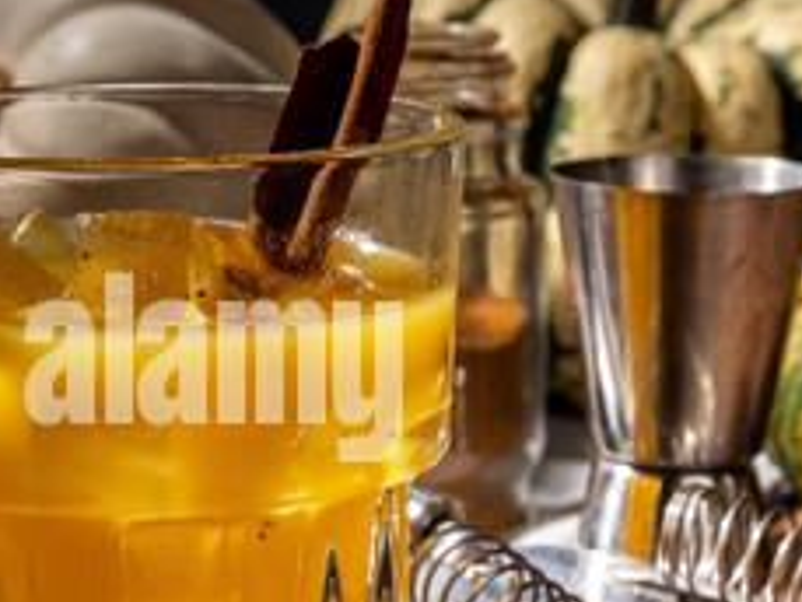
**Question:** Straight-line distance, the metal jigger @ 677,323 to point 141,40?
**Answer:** 163 mm

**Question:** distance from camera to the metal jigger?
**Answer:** 622 mm

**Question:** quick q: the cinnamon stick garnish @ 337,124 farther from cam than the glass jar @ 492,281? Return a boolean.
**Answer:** False

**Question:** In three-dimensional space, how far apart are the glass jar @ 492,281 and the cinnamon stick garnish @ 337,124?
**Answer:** 146 mm

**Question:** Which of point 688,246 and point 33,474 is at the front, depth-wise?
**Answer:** Point 33,474

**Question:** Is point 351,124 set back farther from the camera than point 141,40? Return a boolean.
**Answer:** False

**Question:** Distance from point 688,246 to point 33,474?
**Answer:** 140 mm

